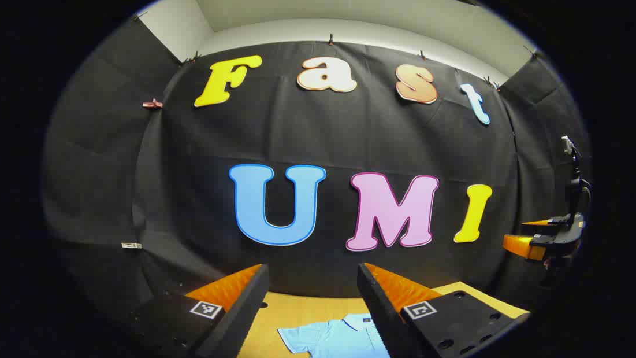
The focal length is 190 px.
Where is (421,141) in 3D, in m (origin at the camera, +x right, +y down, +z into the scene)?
(0.390, -0.161, 0.619)

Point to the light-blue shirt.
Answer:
(344,350)

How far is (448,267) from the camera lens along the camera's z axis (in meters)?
0.619

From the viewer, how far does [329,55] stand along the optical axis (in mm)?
664

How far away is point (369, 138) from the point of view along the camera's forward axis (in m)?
0.615

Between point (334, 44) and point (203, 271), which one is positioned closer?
point (203, 271)

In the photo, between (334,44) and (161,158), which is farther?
(334,44)

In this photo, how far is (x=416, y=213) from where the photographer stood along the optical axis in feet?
1.995

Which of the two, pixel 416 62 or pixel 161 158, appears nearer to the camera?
pixel 161 158

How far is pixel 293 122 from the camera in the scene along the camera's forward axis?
0.614m

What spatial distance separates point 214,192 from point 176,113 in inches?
18.42

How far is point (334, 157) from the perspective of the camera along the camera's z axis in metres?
0.609

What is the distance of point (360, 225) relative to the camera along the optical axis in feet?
1.981

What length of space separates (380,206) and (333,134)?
318mm

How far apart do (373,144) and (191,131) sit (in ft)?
2.292

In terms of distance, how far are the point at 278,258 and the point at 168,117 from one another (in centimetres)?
84.7

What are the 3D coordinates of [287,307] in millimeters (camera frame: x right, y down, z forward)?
(-125, 593, 585)

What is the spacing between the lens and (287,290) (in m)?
0.656
